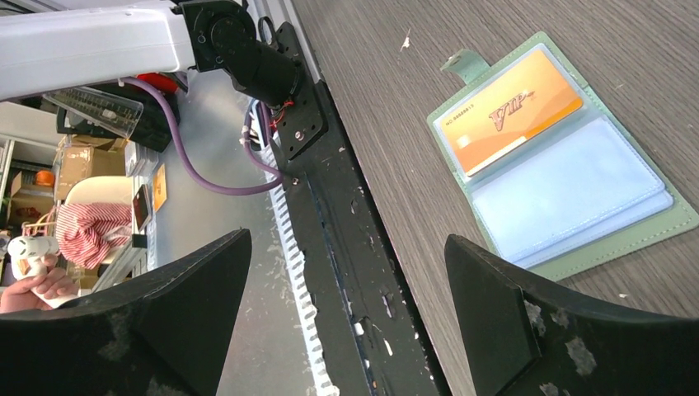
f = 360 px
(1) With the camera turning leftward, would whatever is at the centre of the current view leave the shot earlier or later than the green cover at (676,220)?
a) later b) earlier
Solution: a
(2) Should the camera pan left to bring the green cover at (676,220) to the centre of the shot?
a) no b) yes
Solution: a
